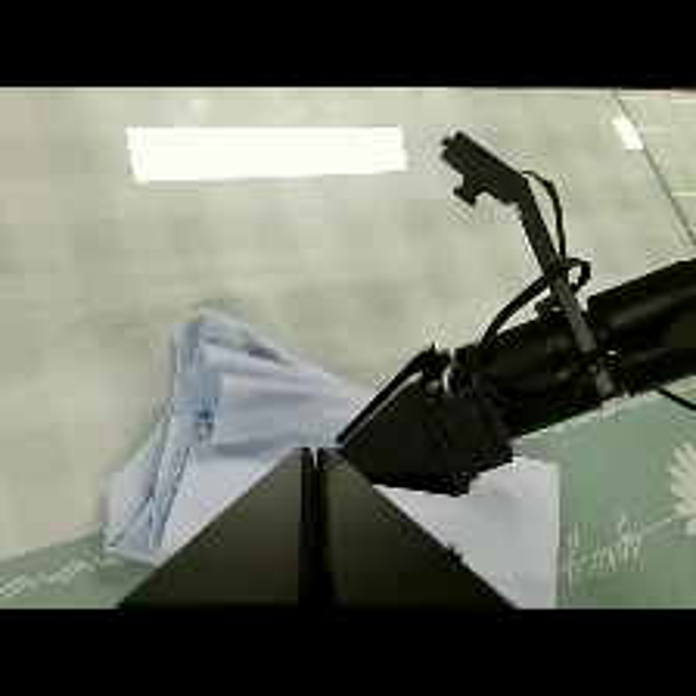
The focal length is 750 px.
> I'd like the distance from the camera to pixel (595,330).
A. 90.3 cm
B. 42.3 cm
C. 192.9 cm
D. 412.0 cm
B.
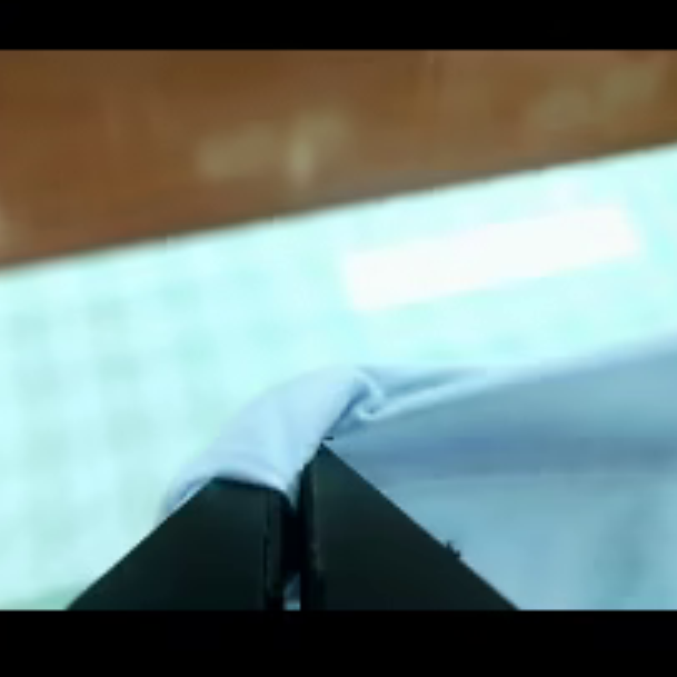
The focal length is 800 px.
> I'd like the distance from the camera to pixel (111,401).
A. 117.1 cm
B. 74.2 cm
B.
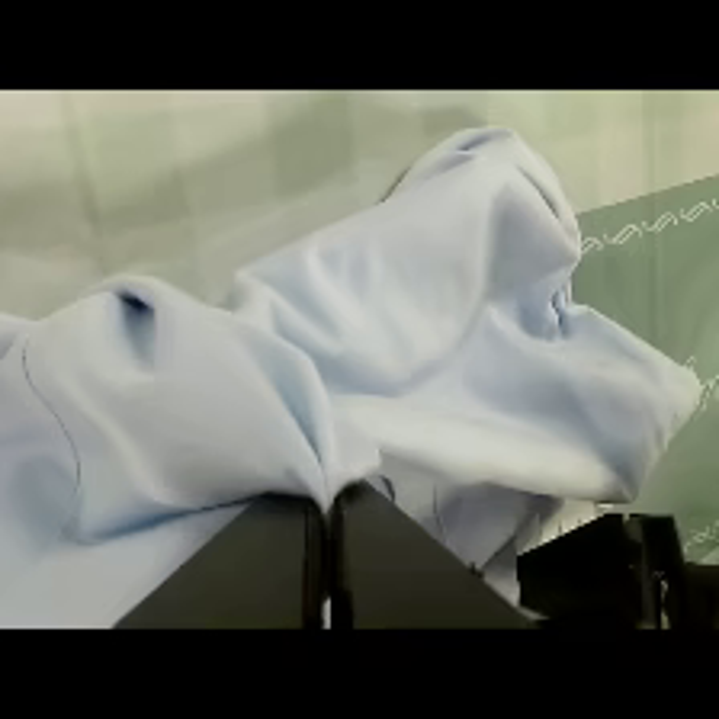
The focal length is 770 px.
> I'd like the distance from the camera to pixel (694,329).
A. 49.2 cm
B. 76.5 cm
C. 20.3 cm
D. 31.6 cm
A.
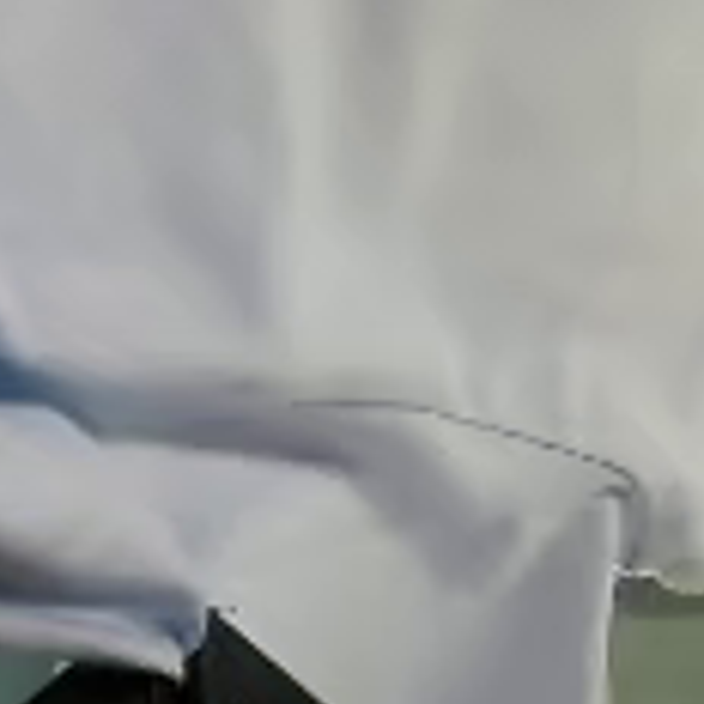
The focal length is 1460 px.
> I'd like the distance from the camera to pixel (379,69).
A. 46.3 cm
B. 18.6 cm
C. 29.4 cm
B.
